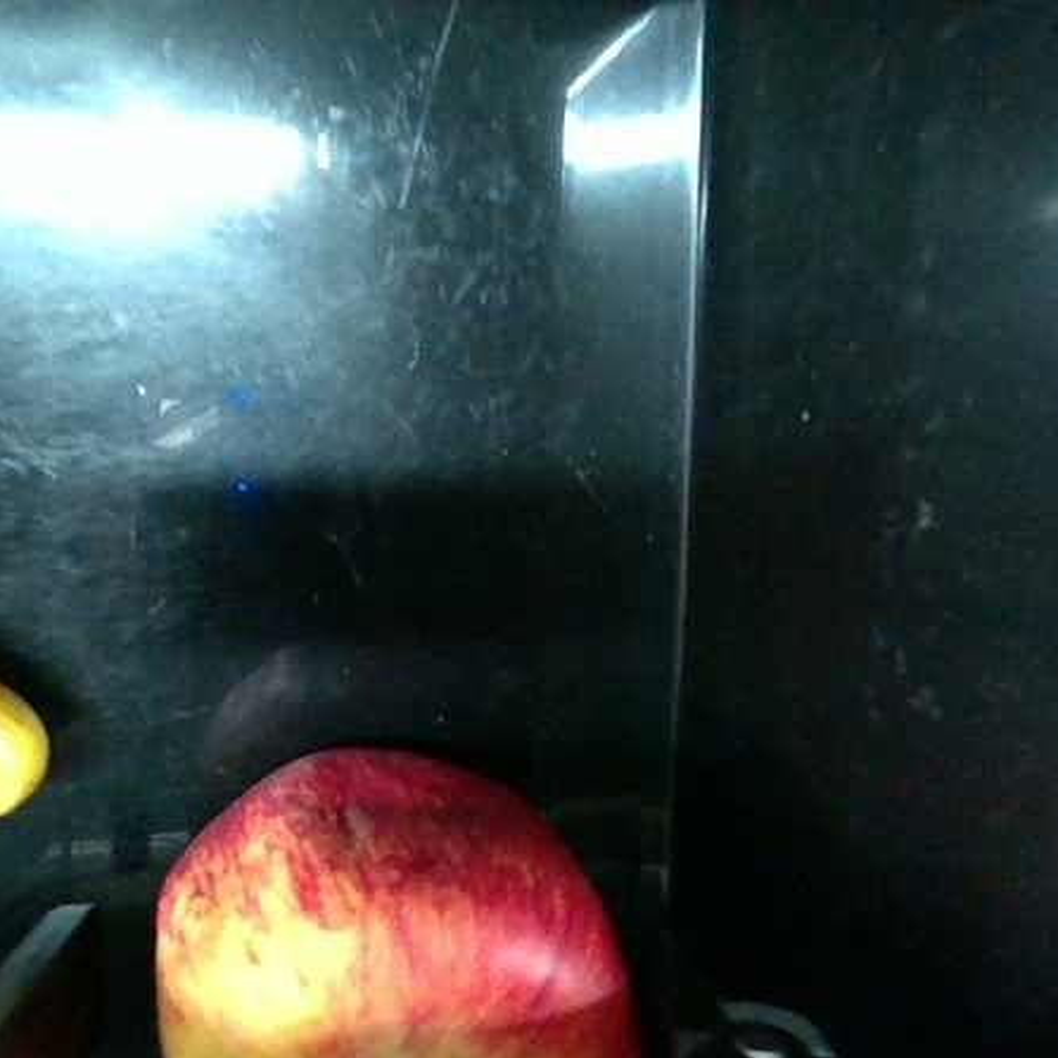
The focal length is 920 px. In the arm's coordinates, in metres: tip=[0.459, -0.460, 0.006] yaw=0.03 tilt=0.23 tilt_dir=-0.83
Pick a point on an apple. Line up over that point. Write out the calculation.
Apple: at (390, 959)
Where the gripper would land: (362, 927)
Gap right in the image: about 0.001 m
Gap up in the image: about 0.026 m (as if seen from straight overhead; perspective puts the point's pixel below the landing spot)
Image right, in the arm's axes = (cos(yaw), sin(yaw)) = (cos(0.03), sin(0.03)) = (1.000, 0.030)
Image up, in the arm's axes = (-sin(yaw), cos(yaw)) = (-0.030, 1.000)
Move = gap right * image right + gap up * image up = 0.001 * (1.000, 0.030) + 0.026 * (-0.030, 1.000) = (0.000, 0.026) m
Goal = tip + move = (0.459, -0.460) + (0.000, 0.026) = (0.459, -0.434) m
Length of the move = sqrt(0.000^2 + 0.026^2) = 0.026 m
Already lined up (within 0.02 m)? 0.026 >= 0.02, so no
